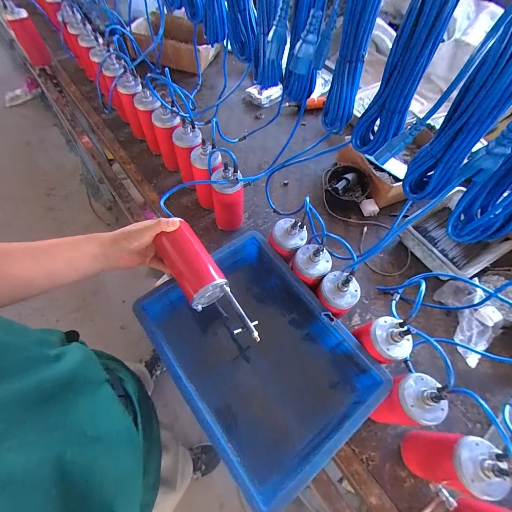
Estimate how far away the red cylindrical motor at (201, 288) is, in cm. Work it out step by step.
Edge pixels: (177, 227), (258, 342)
True size ≈ 24.8 cm
Apparent size = √((258 − 177)² + (342 − 227)²) = 141 px
Focal length ≈ 280 px
Depth = focal length × true size / apparent size = 280 × 24.8 / 141 = 49.2 cm
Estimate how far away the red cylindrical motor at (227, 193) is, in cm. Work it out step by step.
Edge pixels: (227, 162), (228, 231)
True size ≈ 18.0 cm
Apparent size = √((228 − 227)² + (231 − 162)²) = 69 px
Depth = focal length × true size / apparent size = 280 × 18.0 / 69 = 73.0 cm
